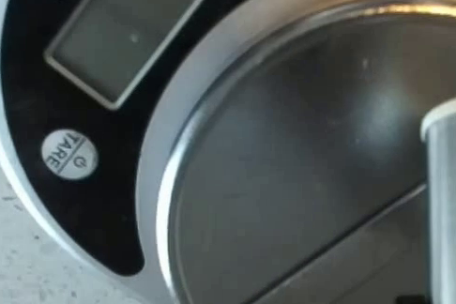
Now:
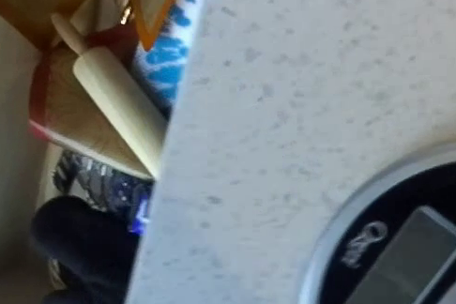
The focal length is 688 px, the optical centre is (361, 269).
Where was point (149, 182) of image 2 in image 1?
out of view
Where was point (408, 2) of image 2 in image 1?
out of view
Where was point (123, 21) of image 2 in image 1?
out of view
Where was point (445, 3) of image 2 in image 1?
out of view
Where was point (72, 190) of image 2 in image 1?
out of view
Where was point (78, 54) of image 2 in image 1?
out of view
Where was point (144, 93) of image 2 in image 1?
out of view
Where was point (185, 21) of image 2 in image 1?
out of view
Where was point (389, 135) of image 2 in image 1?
out of view
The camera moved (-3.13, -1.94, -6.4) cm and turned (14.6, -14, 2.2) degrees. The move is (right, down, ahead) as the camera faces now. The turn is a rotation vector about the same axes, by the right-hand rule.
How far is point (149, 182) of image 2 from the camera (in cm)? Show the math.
Match in image 1: out of view, so can't triangulate
Depth by eye ≈ 93.2 cm
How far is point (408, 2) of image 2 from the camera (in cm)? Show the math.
Match in image 1: out of view, so can't triangulate
Depth by eye ≈ 26.3 cm
